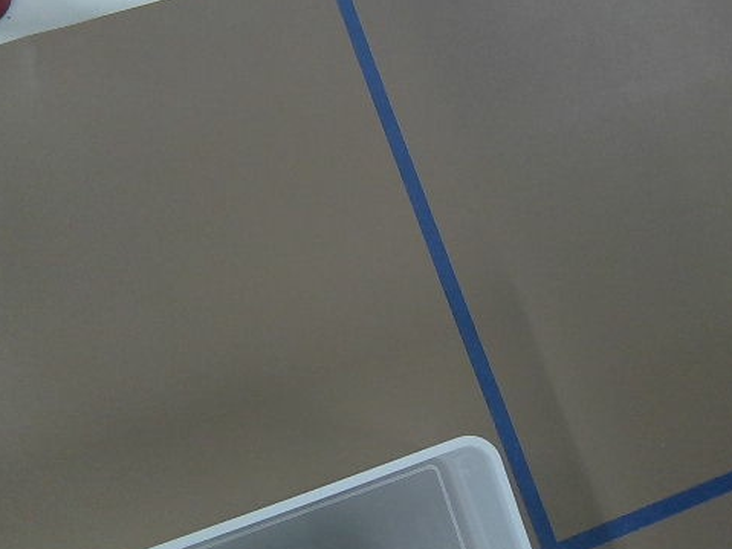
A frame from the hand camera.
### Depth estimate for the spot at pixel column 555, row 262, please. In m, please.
Close to 0.442 metres.

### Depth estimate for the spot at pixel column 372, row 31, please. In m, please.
Close to 0.473 metres.

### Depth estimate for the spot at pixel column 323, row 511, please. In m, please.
Close to 0.403 metres.

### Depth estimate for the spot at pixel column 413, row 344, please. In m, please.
Close to 0.427 metres.

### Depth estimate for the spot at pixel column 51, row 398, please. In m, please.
Close to 0.414 metres.

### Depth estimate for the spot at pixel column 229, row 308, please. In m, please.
Close to 0.429 metres.

